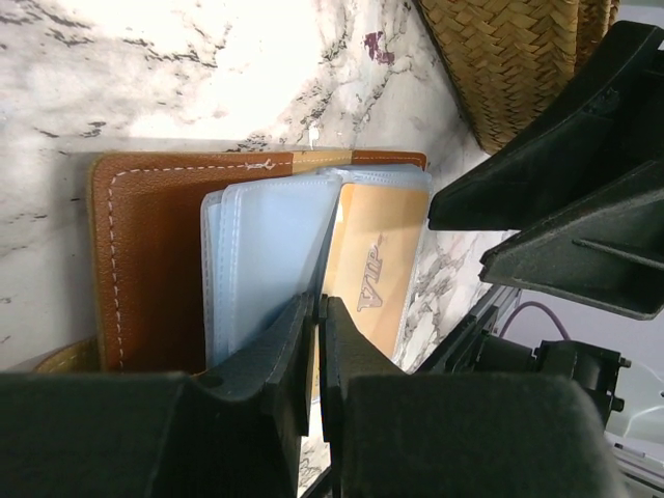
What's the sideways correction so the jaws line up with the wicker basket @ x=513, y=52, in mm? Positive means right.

86

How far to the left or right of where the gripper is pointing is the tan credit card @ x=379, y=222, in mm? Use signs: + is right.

24

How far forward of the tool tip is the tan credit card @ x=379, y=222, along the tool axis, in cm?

3.1

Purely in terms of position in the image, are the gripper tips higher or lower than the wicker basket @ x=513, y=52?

lower

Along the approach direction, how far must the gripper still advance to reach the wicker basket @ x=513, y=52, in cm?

10.2

